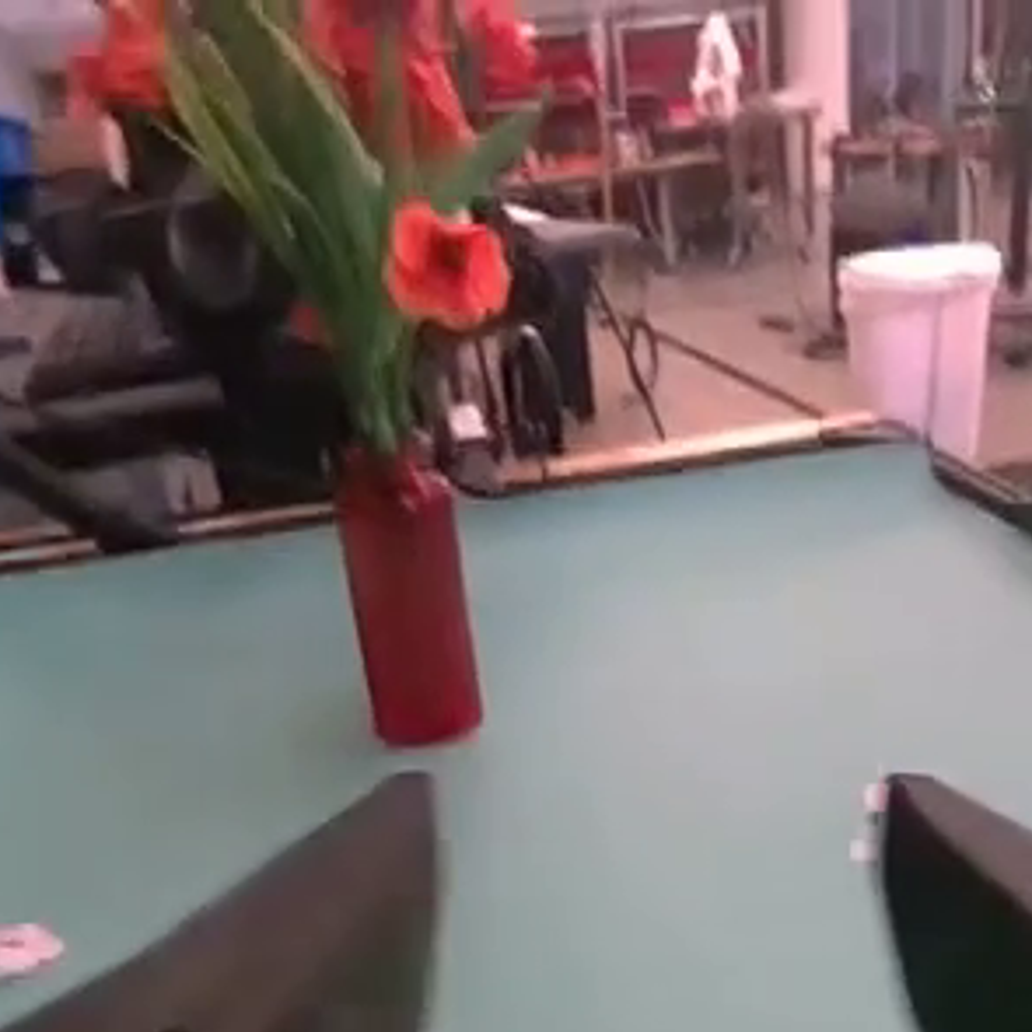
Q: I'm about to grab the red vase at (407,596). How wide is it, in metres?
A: 0.049
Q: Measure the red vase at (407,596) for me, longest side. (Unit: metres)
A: 0.126
